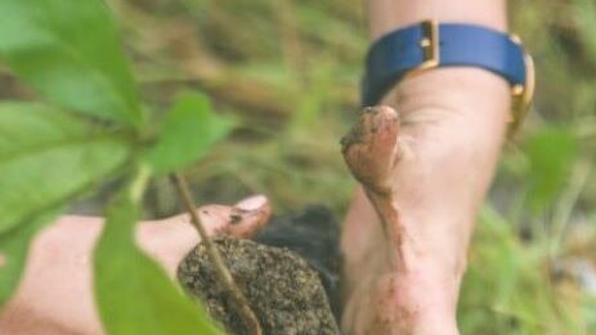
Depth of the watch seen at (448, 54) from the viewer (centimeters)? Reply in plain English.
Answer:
Along the camera's viewing axis, the watch seen at (448, 54) is 60.6 centimeters out.
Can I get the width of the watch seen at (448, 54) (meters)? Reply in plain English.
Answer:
The width of the watch seen at (448, 54) is 0.018 meters.
